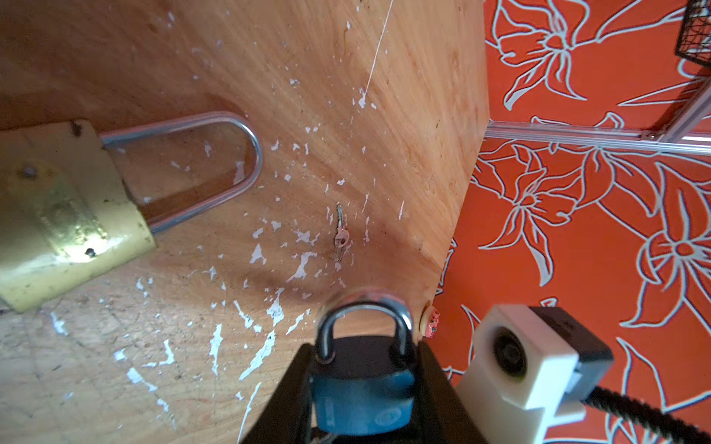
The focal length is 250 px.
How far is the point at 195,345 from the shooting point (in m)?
0.16

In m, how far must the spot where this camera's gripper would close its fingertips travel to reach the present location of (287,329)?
0.16

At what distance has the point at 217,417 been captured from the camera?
0.19m

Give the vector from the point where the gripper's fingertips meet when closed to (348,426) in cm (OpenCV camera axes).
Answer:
(-0.4, 1.4, -1.2)

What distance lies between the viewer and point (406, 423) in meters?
0.09

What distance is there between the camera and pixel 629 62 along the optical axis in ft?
1.61

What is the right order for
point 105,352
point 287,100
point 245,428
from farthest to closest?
1. point 245,428
2. point 287,100
3. point 105,352

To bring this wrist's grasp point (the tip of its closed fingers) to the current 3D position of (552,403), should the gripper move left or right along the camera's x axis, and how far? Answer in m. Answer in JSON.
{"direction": "right", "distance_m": 0.082}

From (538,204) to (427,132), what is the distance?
1.640ft

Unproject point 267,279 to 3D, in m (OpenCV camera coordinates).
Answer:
(-0.074, 0.049, 0.196)

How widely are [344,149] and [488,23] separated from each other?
51.1cm

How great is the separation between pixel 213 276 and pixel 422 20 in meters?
0.34

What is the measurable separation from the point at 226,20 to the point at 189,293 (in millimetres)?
146

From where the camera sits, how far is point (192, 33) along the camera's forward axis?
0.406 ft

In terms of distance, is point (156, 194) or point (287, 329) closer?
point (156, 194)

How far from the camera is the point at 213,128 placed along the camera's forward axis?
140mm

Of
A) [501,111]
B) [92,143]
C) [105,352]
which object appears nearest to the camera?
[92,143]

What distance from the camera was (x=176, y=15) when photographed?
0.12 meters

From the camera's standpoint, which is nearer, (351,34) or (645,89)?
(351,34)

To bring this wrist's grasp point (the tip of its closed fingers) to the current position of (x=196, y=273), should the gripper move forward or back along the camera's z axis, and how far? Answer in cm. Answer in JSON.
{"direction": "forward", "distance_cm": 5.7}

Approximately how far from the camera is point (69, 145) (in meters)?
0.09

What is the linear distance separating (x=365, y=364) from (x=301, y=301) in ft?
0.55

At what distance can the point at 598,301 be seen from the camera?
0.58 m

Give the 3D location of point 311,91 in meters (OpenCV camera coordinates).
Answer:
(-0.038, -0.088, 0.191)

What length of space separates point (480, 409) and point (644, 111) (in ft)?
2.59

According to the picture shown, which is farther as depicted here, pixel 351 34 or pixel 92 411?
pixel 351 34

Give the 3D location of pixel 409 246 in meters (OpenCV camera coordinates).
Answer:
(0.083, 0.054, 0.433)
